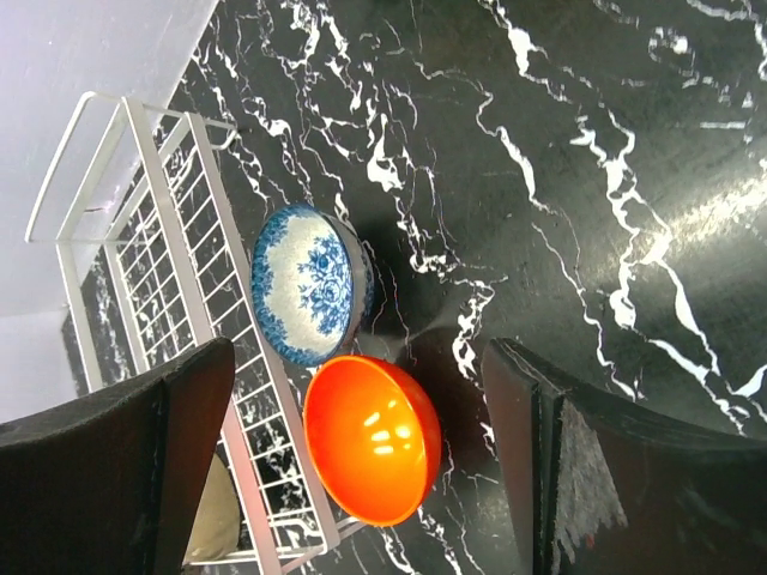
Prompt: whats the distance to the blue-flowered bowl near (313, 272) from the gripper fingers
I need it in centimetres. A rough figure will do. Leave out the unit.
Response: 25

